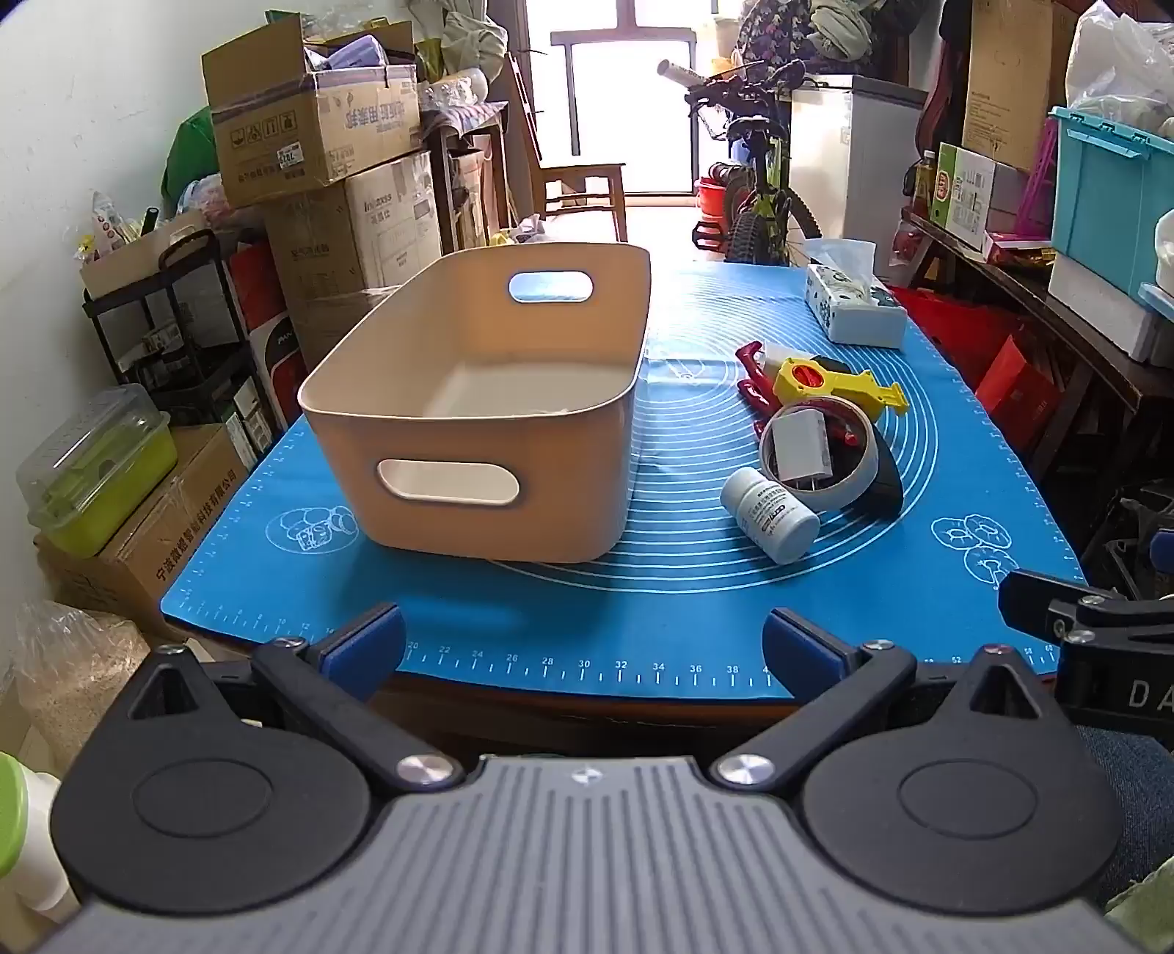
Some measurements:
**Along the camera's axes, how far is it from the beige bin at pixel x=470, y=419 to the tissue pack at pixel x=850, y=319 in each of left/right, up/down and forward/back? Give it in m.**
0.34 m right / 0.15 m up / 0.28 m forward

**Which way must the tape roll at pixel x=825, y=498 move to be centred horizontally in the photo, right or left?**
left

**To reach the small white bottle at pixel x=764, y=508, does the beige bin at pixel x=470, y=419 need to go left or right, judging by the image?**
right

**Considering only the image's vertical axis, to reach the small white bottle at pixel x=764, y=508, which way does the tissue pack at pixel x=850, y=319 need to move?**
down

**In the image, going from the tissue pack at pixel x=850, y=319 to the tape roll at pixel x=825, y=498, is the direction up or down?**
down

**Hey, can you tell me if the small white bottle at pixel x=764, y=508 is narrower than 0.02 m? Reply YES or NO.**
NO

**Seen from the camera, does the tissue pack at pixel x=850, y=319 have to move closer or farther to get over to the tape roll at pixel x=825, y=498?**
closer

**Along the camera's depth axis, is the small white bottle at pixel x=764, y=508 closer or farther than the tissue pack at pixel x=850, y=319?**
closer

